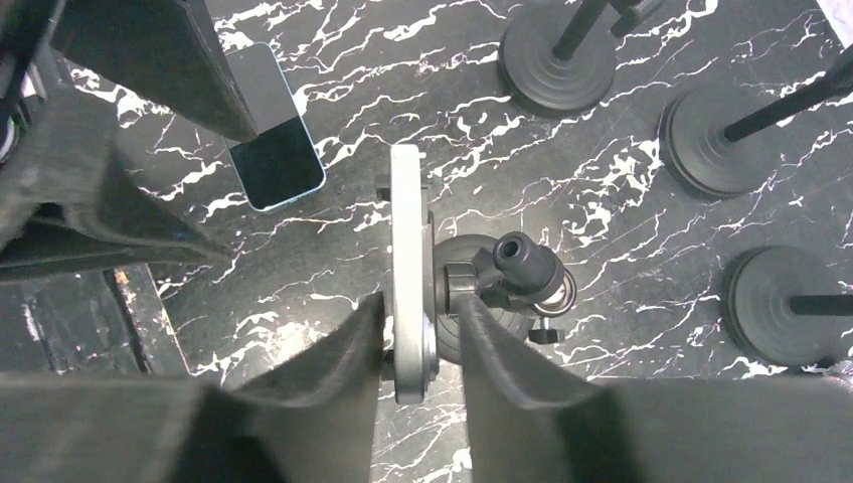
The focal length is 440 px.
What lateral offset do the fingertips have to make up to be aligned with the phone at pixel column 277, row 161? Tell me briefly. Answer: Just about 13.2 centimeters to the left.
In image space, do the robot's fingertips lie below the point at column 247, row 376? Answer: No.
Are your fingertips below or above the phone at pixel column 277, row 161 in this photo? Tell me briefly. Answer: In the photo, the fingertips are below the phone at pixel column 277, row 161.
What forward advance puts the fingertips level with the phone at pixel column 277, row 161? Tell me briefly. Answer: 22.4 centimeters along the approach axis.
